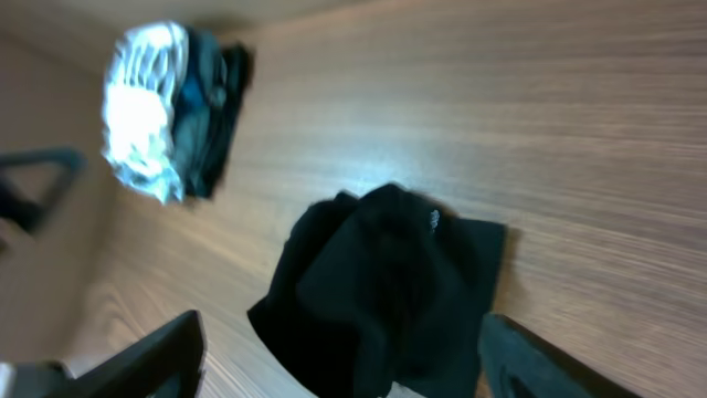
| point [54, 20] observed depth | 71.1 cm |
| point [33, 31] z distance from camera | 72.1 cm |
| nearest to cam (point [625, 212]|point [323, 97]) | point [625, 212] |
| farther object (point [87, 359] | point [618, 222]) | point [87, 359] |
